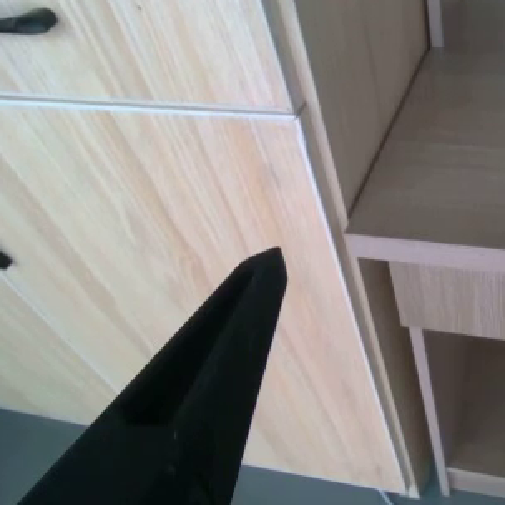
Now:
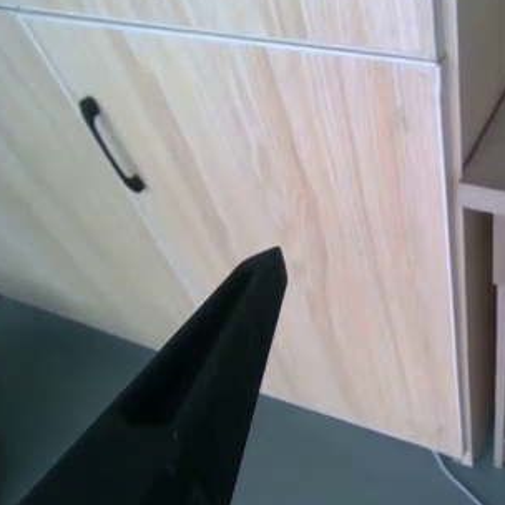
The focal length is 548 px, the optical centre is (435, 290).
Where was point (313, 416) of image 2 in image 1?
[248, 469]
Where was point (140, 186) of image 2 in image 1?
[6, 262]
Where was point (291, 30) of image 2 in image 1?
[133, 91]
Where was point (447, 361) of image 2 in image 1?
[371, 405]
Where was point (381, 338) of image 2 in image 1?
[299, 389]
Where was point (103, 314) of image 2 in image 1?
[1, 392]
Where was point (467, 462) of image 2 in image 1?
[413, 495]
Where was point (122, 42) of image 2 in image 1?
out of view
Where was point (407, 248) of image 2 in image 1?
[306, 300]
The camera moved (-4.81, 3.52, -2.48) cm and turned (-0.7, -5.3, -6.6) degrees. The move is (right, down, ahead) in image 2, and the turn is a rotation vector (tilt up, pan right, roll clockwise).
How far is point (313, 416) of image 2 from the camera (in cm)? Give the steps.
Match in image 1: (248, 469)
Lens distortion: small
Corrected for the turn = (248, 469) rotated by (0.7, 5.3, 6.6) degrees = (285, 438)
Shift in x = 285 - 313 = -28 px
Pixels from centre = 285 - 435 = -150 px
Depth = (focal length × move right - pixels from centre × move ahead) / shift = (548 × (-4.81) - (-150) × (-2.48)) / (-28) = (-2635.88 - 372) / (-28) = -3007.88 / (-28) = 107.4 cm
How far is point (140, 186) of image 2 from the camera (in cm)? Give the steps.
Match in image 1: (6, 262)
Lens distortion: too large to triangulate
Depth by eye ≈ 64.5 cm
